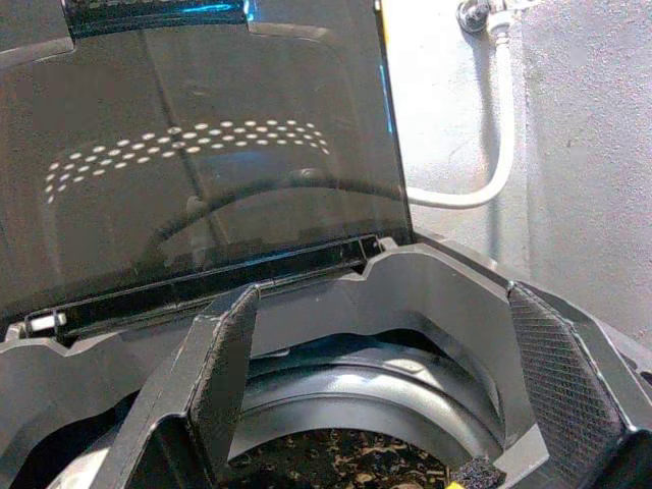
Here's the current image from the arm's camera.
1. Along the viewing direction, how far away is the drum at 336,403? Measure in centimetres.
roughly 49.9 centimetres
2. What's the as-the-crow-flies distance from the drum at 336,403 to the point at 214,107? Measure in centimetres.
roughly 36.4 centimetres
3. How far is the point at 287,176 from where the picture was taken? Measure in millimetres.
roughly 429 millimetres
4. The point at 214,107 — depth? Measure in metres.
roughly 0.391 metres
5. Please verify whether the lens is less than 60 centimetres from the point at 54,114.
yes
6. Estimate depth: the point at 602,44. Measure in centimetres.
roughly 56.6 centimetres
